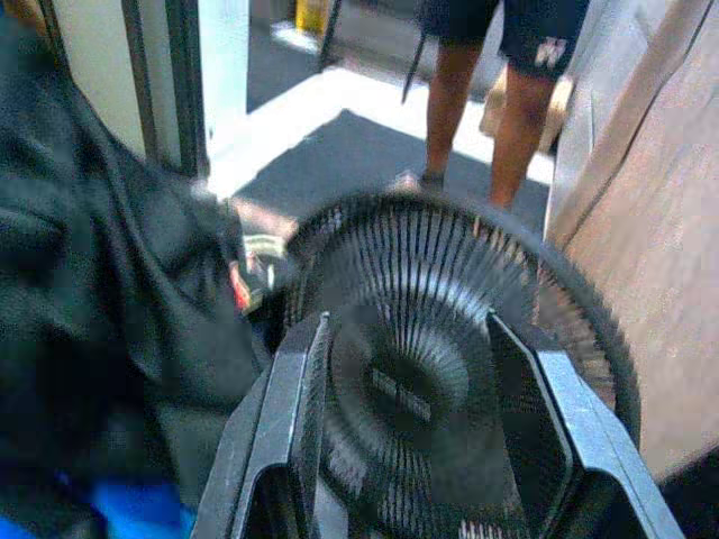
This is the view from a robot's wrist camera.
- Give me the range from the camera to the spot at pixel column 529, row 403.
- 8.5 centimeters
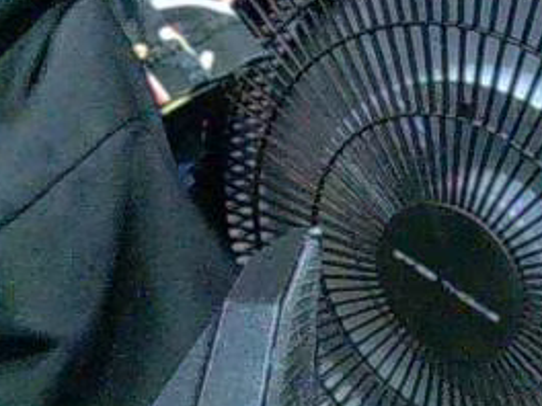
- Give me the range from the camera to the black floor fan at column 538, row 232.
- 33.8 centimeters
